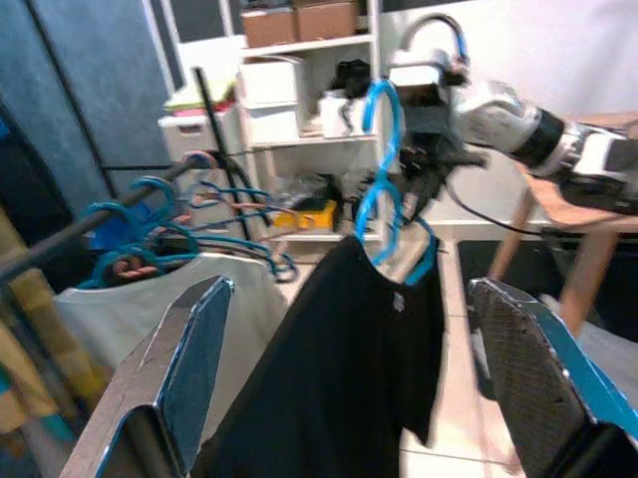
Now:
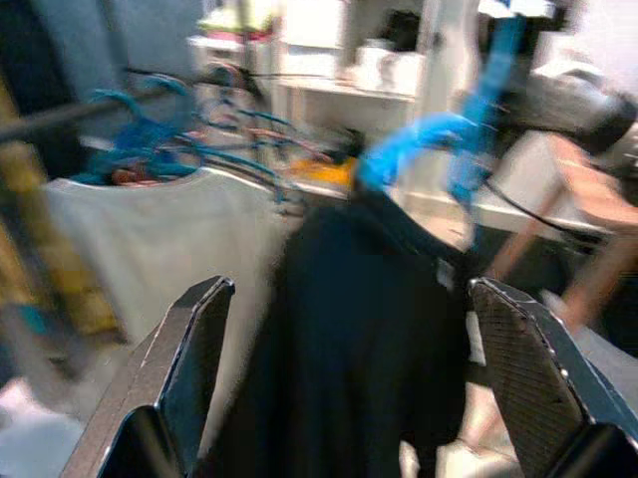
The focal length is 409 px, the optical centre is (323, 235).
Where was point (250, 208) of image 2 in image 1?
[245, 279]
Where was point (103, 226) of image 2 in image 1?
[111, 324]
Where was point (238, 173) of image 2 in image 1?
[232, 252]
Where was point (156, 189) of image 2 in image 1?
[156, 281]
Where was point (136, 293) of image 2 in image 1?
hidden
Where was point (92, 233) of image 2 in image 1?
[101, 333]
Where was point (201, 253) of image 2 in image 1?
hidden
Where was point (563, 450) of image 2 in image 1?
on the gripper
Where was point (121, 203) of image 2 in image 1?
[125, 299]
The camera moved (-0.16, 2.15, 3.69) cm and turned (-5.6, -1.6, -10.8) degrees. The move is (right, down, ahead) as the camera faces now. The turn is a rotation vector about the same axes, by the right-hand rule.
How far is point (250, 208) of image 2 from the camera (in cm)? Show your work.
Same point in image 1: (245, 279)
Lens distortion: small
Corrected for the turn = (245, 279) rotated by (5.6, 1.6, 10.8) degrees = (254, 225)
Disparity in y = 225 - 208 = 17 px
Pixels from centre = 225 - 235 = -10 px
Depth = (focal length × move down - pixels from centre × move ahead) / disparity = (409 × 2.15 - (-10) × 3.69) / 17 = (879.35 - (-36.9)) / 17 = 916.25 / 17 = 53.9 cm
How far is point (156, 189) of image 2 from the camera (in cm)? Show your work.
Same point in image 1: (156, 281)
Lens distortion: small
Corrected for the turn = (156, 281) rotated by (5.6, 1.6, 10.8) degrees = (168, 210)
Disparity in y = 210 - 189 = 21 px
Pixels from centre = 210 - 235 = -25 px
Depth = (focal length × move down - pixels from centre × move ahead) / disparity = (409 × 2.15 - (-25) × 3.69) / 21 = (879.35 - (-92.25)) / 21 = 971.6 / 21 = 46.3 cm
